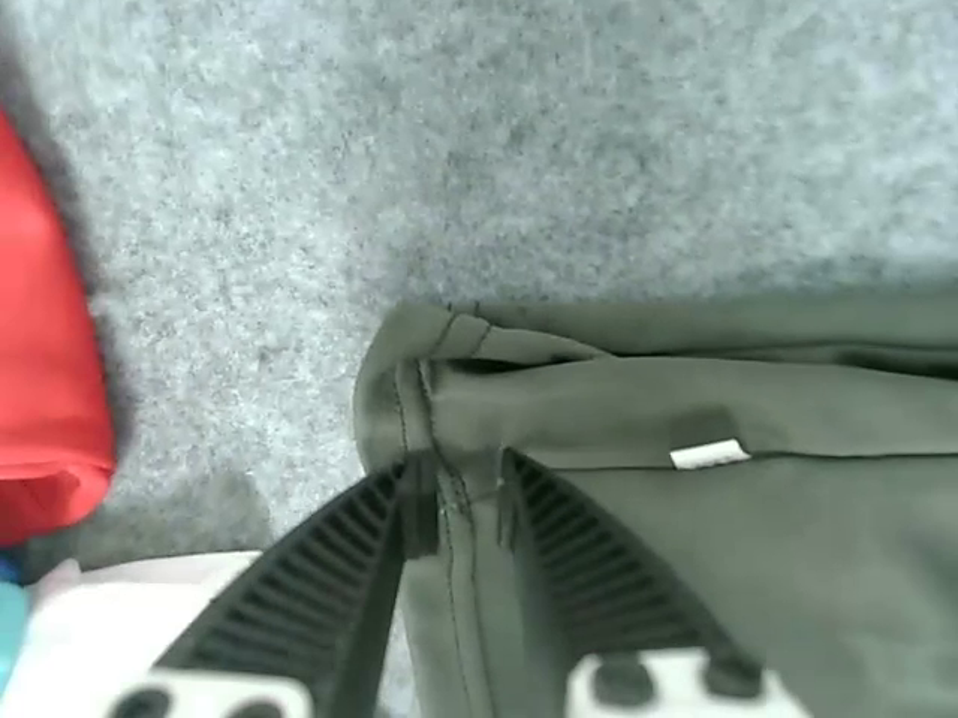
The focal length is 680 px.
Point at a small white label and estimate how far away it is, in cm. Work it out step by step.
Location: (707, 453)
Endpoints: (672, 462), (741, 448)
Apparent size = √((741 - 672)² + (462 - 448)²) = 70 px
Actual size ≈ 1.6 cm
Distance from the camera = focal length · actual size / apparent size = 680 · 1.6 / 70 = 15.5 cm
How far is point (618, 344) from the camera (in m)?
0.166
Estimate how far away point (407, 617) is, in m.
0.171
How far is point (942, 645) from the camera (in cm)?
16.7
